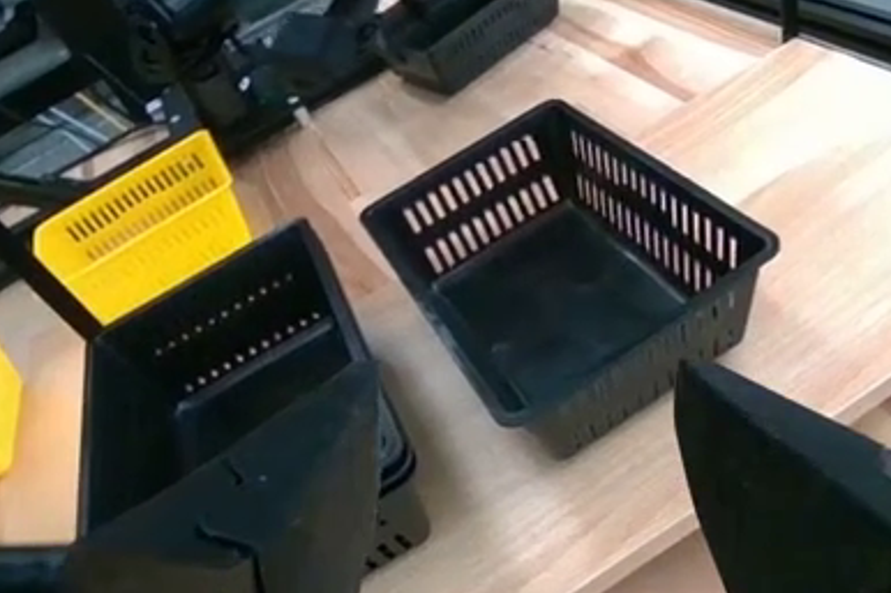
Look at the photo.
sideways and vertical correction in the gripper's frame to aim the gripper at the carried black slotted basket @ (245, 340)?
left 118mm, down 105mm
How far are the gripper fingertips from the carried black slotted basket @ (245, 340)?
278mm
